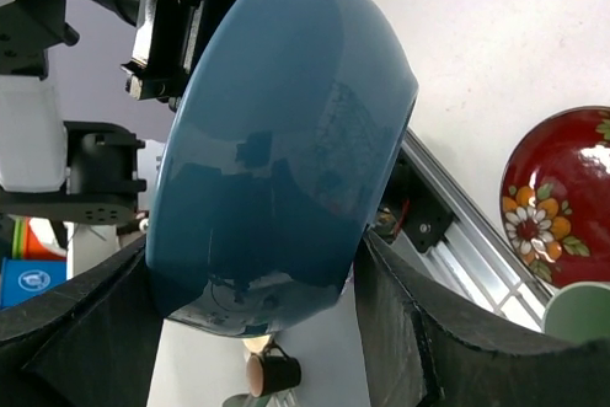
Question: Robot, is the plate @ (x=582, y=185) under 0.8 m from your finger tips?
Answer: yes

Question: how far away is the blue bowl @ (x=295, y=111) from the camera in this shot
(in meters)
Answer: 0.107 m

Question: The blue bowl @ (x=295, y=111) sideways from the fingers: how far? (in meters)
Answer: 0.009 m right

